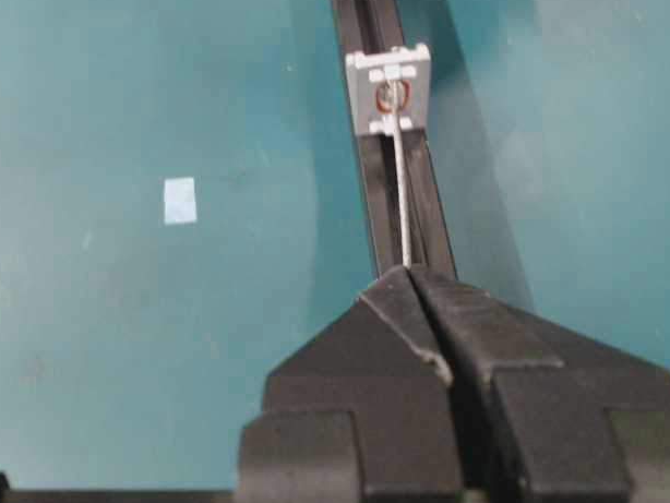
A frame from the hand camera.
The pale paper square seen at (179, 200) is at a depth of 23.9 cm.
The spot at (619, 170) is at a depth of 23.6 cm.
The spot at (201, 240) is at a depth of 23.0 cm.
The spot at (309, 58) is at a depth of 26.9 cm.
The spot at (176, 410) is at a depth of 20.2 cm.
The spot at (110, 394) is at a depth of 20.6 cm.
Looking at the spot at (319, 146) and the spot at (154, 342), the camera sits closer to the spot at (154, 342).
